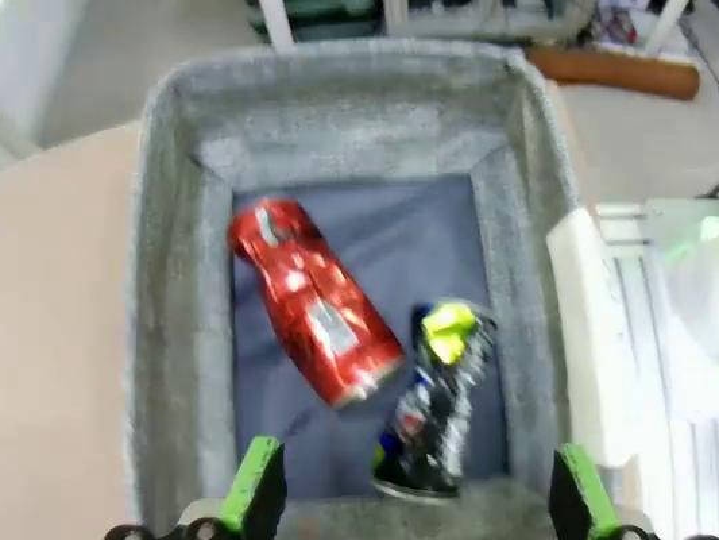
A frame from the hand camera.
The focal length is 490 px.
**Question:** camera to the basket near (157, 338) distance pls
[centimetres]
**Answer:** 23.1

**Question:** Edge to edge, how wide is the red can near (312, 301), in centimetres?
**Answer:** 5.0

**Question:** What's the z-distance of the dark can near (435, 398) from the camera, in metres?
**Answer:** 0.246

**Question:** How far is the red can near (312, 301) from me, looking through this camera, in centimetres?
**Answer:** 25.5

